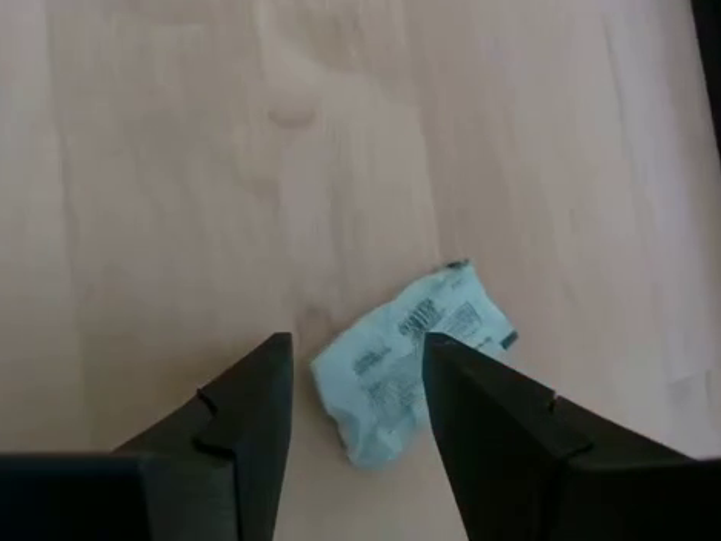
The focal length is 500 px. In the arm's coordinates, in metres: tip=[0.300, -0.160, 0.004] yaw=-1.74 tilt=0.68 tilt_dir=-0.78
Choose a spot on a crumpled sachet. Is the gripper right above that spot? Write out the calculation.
Crumpled sachet: pixel (406, 365)
Spot straight below the gripper: (325, 351)
Offset right in the image ≈ 0.024 m
Offset up in the image ≈ -0.004 m
Image right, in the arm's axes = (cos(yaw), sin(yaw)) = (cos(-1.74), sin(-1.74)) = (-0.168, -0.986)
Image up, in the arm's axes = (-sin(yaw), cos(yaw)) = (0.986, -0.168)
Move = offset right × image right + offset up × image up = 0.024 × (-0.168, -0.986) + (-0.004) × (0.986, -0.168) = (-0.008, -0.023) m
Goal = tip + move = (0.300, -0.160) + (-0.008, -0.023) = (0.292, -0.183) m
Distance to move = √((-0.008)² + (-0.023)²) = 0.024 m
Lined up (within 0.02 m)? 0.024 ≥ 0.02, so no
